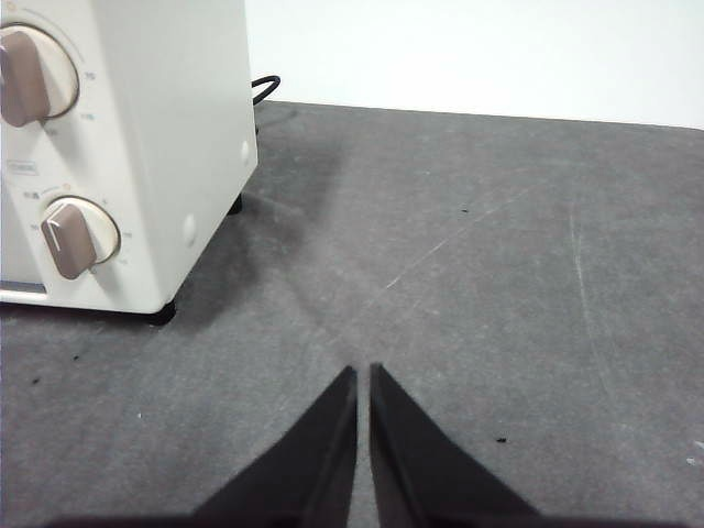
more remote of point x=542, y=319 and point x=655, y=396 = point x=542, y=319
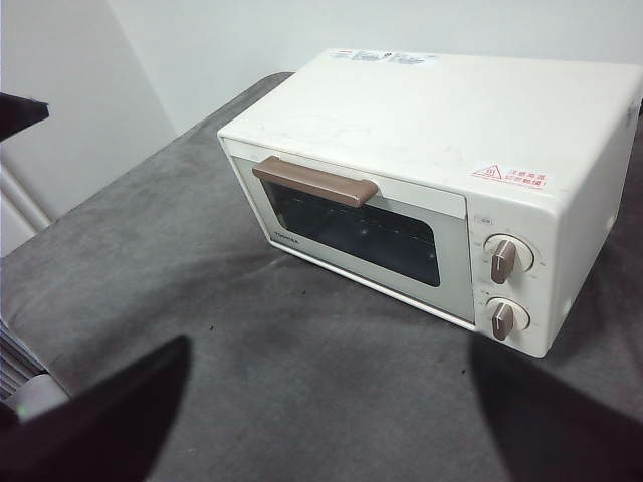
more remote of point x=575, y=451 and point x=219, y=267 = point x=219, y=267
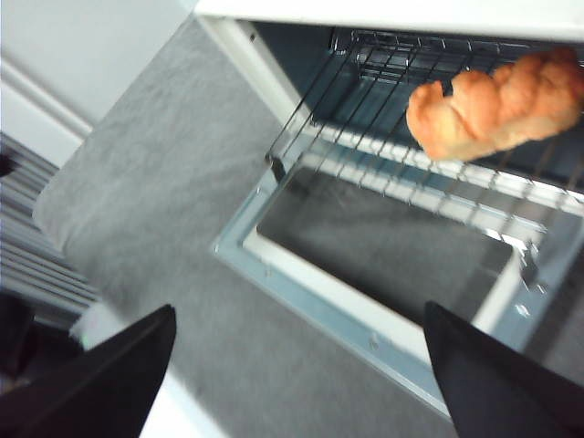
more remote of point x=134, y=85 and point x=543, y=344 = point x=134, y=85
